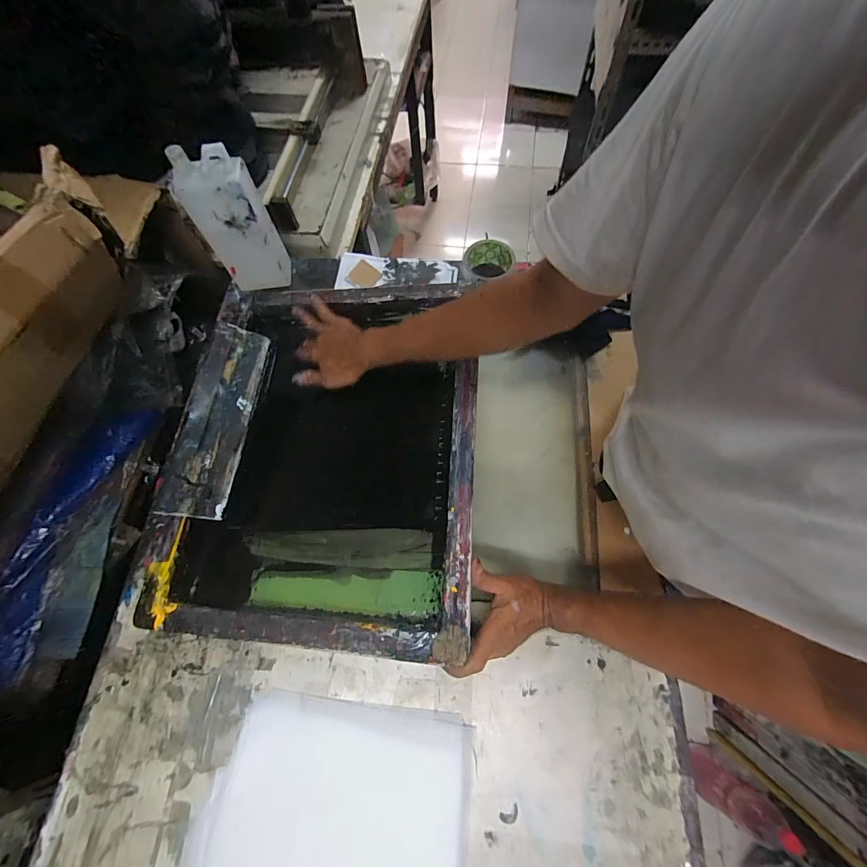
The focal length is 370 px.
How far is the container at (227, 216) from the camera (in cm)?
59.0
